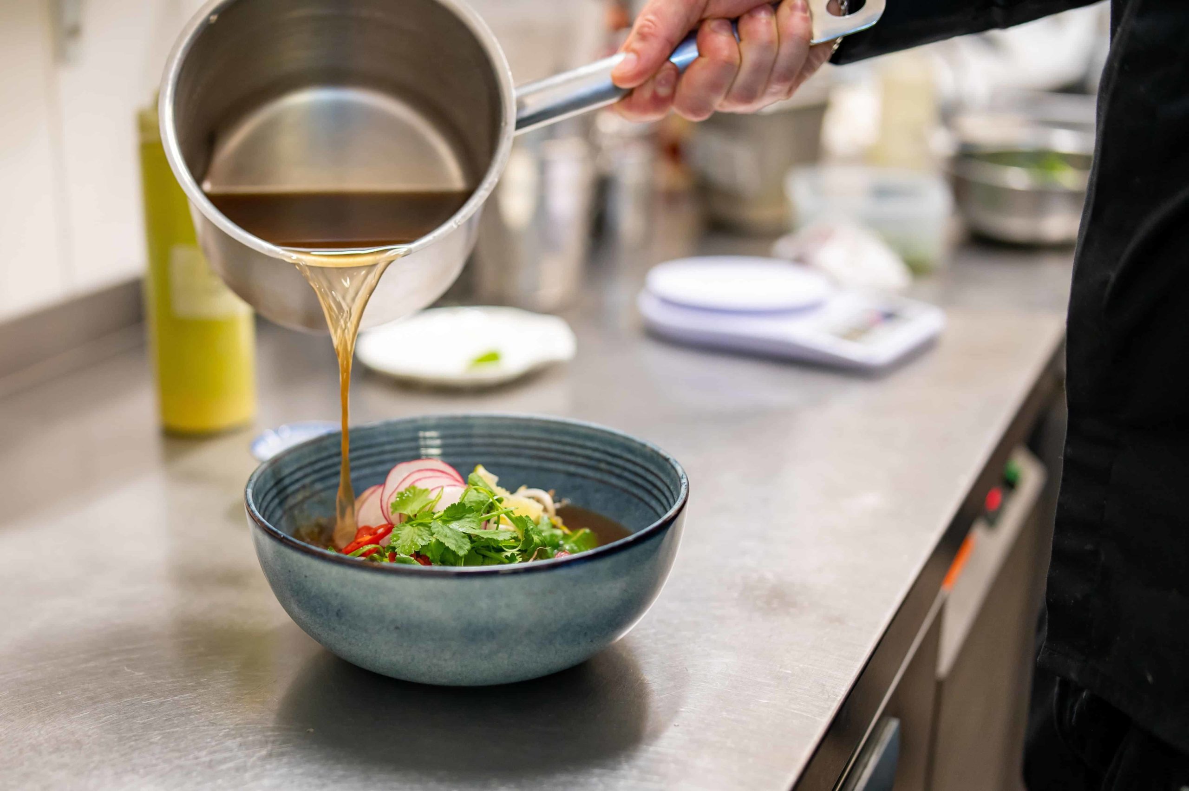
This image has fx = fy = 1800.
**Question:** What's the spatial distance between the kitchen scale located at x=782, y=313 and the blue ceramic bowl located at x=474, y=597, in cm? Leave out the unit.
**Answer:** 59.6

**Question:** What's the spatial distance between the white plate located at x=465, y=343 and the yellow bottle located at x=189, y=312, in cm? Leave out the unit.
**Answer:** 23.7

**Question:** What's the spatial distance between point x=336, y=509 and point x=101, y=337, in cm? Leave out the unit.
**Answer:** 42.6

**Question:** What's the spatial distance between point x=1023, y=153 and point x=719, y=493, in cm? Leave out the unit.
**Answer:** 84.6

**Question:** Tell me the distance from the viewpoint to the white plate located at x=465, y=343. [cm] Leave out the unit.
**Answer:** 129.5

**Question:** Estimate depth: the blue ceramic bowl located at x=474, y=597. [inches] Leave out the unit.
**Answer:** 32.3

